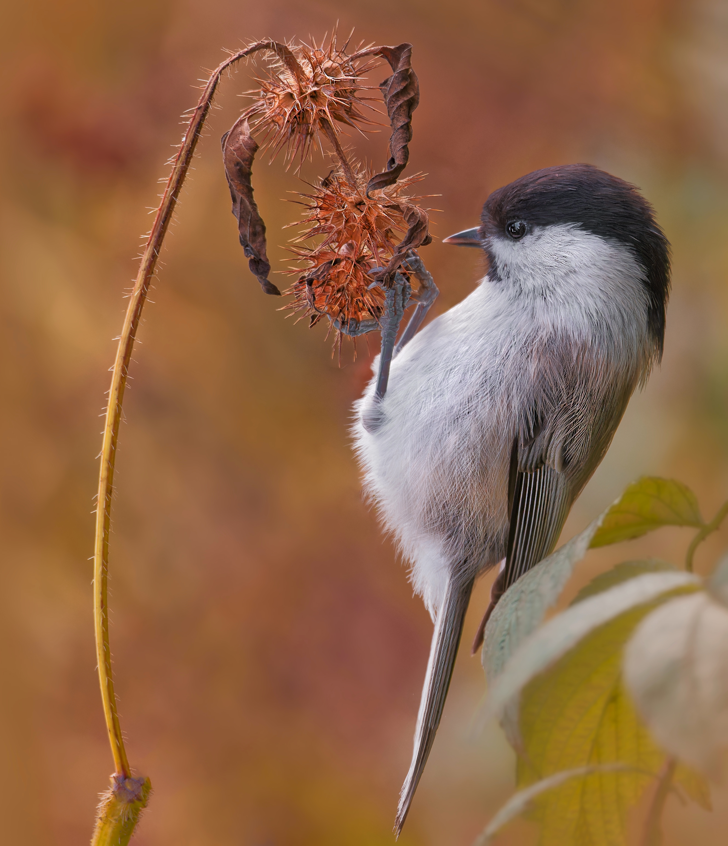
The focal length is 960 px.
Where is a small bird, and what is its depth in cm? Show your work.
Position in the image: (510, 397)
Edge pixels: (399, 829), (602, 174)
Span in the image = √((602 - 399)² + (829 - 174)²) = 686 px
Actual span ≈ 11.5 cm
Distance from the camera = focal length × actual span / span in the image = 960 × 11.5 / 686 = 16.1 cm
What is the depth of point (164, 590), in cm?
20.2
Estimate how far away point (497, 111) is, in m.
0.208
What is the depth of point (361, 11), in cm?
20.5
